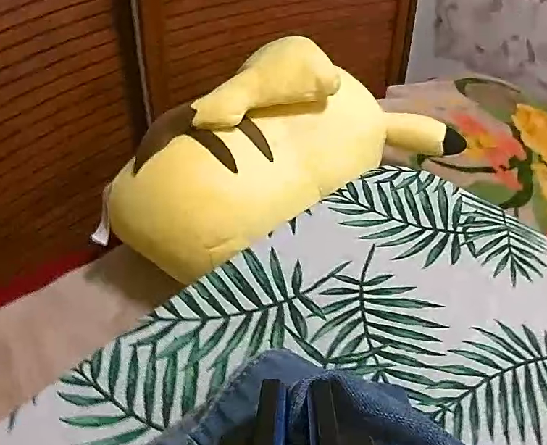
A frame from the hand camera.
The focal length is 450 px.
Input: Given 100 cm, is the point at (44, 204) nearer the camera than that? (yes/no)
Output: yes
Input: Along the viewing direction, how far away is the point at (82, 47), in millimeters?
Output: 568
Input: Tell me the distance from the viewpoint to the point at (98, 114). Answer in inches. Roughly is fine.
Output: 25
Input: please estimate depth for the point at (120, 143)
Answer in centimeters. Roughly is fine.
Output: 70
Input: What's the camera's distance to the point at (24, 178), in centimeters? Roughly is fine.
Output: 59
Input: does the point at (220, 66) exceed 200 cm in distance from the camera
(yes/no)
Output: no
